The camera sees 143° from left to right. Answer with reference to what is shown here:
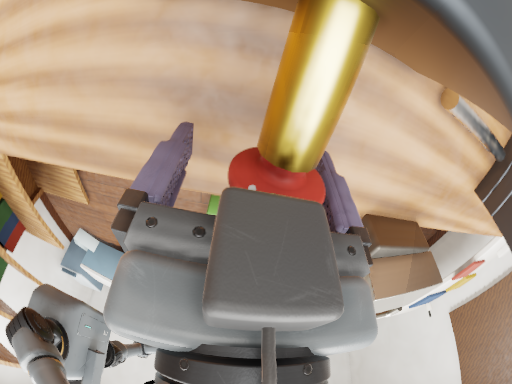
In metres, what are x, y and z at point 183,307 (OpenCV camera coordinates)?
(-0.020, 0.032, 0.049)

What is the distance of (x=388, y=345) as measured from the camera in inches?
72.09

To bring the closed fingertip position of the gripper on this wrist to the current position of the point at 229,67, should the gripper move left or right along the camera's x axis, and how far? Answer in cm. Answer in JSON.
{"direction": "left", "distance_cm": 1.8}

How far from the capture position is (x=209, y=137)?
0.563 feet

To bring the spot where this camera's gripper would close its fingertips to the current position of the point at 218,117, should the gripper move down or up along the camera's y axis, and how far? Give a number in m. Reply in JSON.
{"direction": "up", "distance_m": 0.028}

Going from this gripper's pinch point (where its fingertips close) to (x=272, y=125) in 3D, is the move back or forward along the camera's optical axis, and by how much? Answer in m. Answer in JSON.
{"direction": "back", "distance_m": 0.079}

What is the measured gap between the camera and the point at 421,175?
193mm

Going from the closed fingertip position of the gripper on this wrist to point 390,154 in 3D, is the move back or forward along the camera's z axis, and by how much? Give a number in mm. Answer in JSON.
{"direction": "forward", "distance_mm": 22}

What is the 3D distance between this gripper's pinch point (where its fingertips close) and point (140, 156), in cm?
12.0

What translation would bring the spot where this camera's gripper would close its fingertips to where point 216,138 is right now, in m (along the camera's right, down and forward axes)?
(-0.033, -0.014, 0.018)

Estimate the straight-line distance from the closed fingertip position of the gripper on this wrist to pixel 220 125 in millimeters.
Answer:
37

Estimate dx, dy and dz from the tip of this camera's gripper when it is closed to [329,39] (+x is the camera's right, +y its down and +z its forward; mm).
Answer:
(24, -14, -107)

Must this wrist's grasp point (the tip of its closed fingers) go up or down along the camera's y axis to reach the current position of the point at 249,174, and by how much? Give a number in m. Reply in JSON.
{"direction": "down", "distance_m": 0.024}

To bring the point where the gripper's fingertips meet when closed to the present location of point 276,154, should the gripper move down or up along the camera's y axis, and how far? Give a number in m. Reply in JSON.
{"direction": "down", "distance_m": 0.018}

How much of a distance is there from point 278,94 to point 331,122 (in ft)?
0.073

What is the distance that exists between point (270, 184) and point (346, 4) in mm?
77

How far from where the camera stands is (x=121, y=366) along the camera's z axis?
1697 millimetres

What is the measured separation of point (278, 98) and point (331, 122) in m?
0.021

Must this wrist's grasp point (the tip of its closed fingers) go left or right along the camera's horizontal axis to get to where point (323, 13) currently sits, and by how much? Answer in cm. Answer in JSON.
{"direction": "right", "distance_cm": 2.2}

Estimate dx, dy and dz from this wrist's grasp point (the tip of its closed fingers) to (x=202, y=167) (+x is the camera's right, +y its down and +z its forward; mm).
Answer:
(-51, 9, 40)
